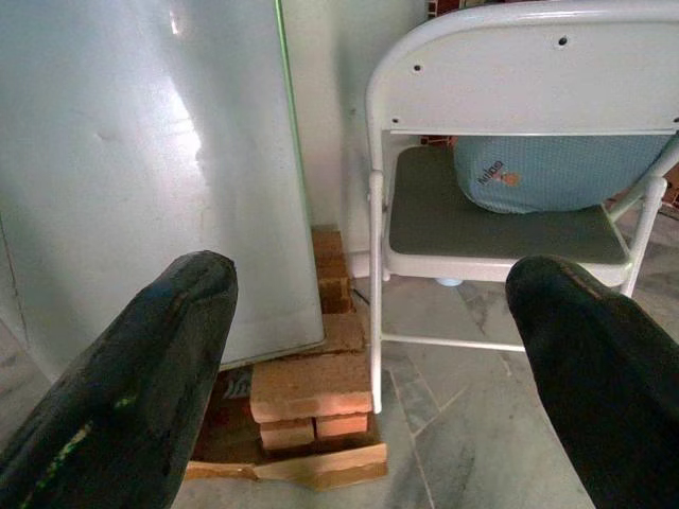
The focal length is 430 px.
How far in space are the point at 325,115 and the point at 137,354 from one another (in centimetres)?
91.1

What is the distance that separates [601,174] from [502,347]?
33.5 cm

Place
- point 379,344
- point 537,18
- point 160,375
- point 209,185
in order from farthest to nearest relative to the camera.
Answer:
1. point 379,344
2. point 209,185
3. point 537,18
4. point 160,375

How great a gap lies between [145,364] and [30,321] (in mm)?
647

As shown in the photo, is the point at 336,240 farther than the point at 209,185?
Yes

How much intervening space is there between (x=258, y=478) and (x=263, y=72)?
0.69 metres

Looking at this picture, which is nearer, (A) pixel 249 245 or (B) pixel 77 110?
(B) pixel 77 110

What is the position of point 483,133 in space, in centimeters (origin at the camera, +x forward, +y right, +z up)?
(55.7, 18.5, 15.2)

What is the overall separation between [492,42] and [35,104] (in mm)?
472

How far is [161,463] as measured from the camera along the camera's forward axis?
0.07 metres

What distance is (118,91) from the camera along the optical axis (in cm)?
44.6

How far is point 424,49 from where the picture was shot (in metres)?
0.46

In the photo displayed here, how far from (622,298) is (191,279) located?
0.08 metres

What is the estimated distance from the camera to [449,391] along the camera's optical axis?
902 millimetres

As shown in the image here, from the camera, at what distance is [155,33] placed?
427 millimetres

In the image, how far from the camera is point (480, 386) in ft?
2.98

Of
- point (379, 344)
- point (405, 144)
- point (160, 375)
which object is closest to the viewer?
point (160, 375)

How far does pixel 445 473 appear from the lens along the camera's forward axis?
781mm

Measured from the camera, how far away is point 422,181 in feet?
2.67

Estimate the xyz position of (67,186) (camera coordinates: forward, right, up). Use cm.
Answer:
(48.6, -31.0, 7.3)

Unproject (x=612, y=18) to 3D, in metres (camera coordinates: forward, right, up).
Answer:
(0.406, 0.257, 0.219)

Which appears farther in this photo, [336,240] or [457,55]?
[336,240]

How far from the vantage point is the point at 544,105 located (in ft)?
1.66
